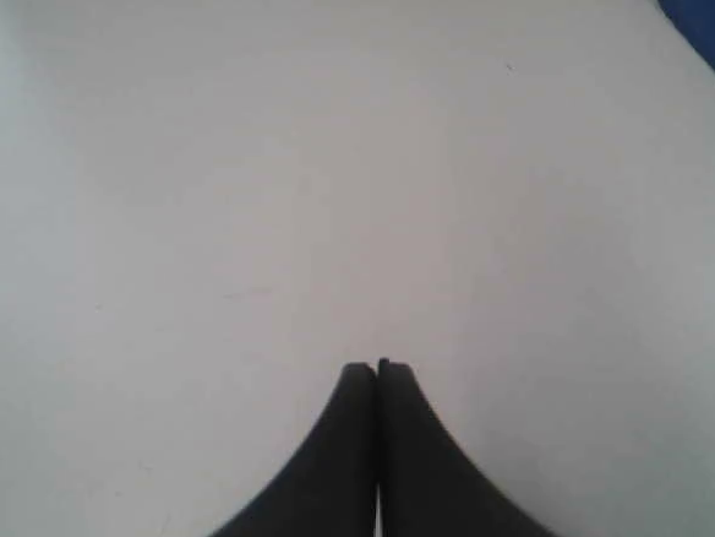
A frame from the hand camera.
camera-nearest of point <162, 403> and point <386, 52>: point <162, 403>
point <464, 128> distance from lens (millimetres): 351
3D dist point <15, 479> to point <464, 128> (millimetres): 275
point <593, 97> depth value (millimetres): 363
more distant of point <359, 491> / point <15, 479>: point <15, 479>
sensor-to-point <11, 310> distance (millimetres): 280
